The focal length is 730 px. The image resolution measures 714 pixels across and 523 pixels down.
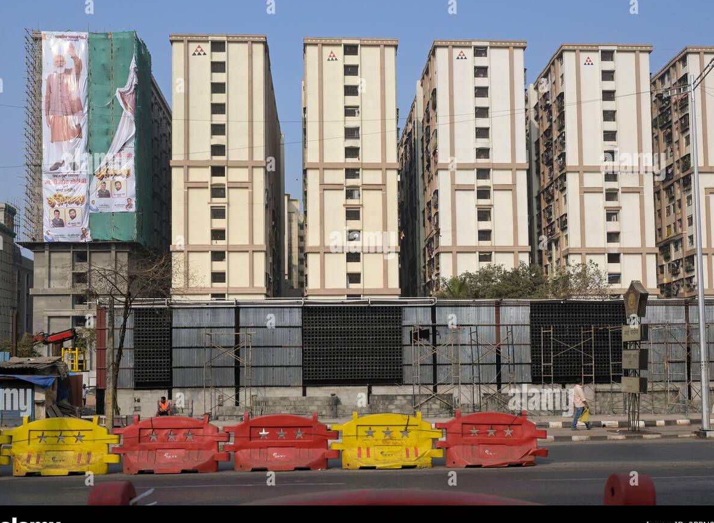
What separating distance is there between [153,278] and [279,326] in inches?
229

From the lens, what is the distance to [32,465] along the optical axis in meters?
14.6

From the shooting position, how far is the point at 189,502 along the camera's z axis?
10.3 m

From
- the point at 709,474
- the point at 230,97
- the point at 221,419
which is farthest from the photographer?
the point at 230,97

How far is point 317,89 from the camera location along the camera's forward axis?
67761mm

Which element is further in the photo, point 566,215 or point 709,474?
point 566,215

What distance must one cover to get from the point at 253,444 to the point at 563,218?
61571 millimetres

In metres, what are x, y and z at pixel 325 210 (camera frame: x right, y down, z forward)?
(-2.92, -4.67, 67.28)

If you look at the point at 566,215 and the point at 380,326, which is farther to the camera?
the point at 566,215

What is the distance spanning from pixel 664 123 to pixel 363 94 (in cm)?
3336

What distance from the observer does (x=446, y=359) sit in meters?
31.9

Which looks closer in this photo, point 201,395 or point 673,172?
point 201,395

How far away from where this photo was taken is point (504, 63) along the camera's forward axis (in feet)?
231

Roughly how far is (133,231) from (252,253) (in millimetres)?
13792

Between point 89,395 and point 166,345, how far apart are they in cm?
1533

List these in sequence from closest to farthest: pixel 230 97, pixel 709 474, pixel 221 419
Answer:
pixel 709 474 < pixel 221 419 < pixel 230 97

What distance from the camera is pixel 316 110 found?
67.5 metres

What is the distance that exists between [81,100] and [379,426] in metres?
64.8

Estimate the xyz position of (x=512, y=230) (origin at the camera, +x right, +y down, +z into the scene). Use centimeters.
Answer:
(1467, -291, 6900)

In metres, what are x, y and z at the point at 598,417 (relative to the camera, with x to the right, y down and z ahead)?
(9.22, 5.96, 27.73)

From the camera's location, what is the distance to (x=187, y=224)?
218ft

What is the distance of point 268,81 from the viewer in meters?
75.4

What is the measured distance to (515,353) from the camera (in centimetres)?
3180
